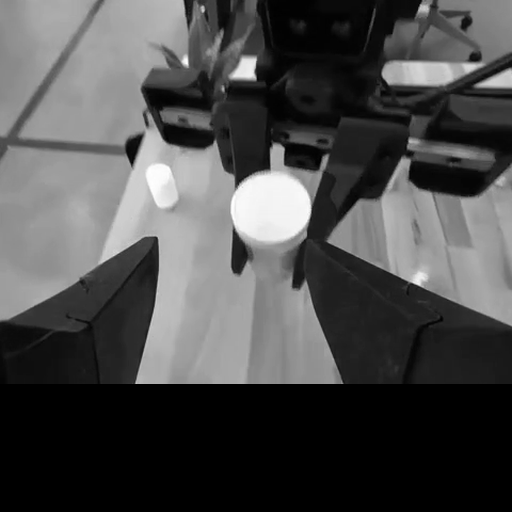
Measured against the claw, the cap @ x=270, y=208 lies right.
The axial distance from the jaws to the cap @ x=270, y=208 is 9 mm.
